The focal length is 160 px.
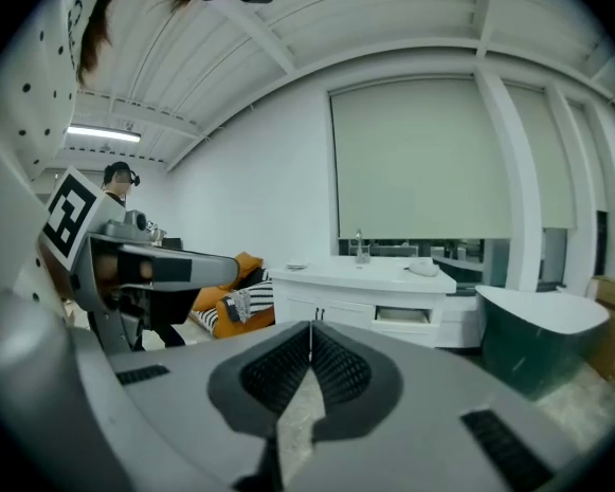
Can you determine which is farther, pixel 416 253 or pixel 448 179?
pixel 416 253

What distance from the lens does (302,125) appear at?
3.871 feet

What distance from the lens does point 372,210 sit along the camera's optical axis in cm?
116.9

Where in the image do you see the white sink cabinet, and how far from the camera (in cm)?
[366,290], 65.7 cm

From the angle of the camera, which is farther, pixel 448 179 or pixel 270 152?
pixel 270 152

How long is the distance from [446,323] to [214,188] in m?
2.778

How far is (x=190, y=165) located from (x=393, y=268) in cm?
321.5

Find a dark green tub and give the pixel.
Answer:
(539, 339)

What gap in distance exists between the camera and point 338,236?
130.3 centimetres

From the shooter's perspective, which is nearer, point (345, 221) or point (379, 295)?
point (379, 295)

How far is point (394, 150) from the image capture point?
101.4 cm

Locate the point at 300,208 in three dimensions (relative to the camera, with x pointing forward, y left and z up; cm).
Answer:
(128.3, 6.1, 30.3)

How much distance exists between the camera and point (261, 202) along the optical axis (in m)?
1.475

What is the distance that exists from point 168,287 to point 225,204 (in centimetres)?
194.6

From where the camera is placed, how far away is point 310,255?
1.288 m

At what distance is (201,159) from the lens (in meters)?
1.994

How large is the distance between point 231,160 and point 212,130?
0.818 meters

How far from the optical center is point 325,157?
1126 mm

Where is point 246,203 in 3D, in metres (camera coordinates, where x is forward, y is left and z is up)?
(1.586, 0.644, 0.442)
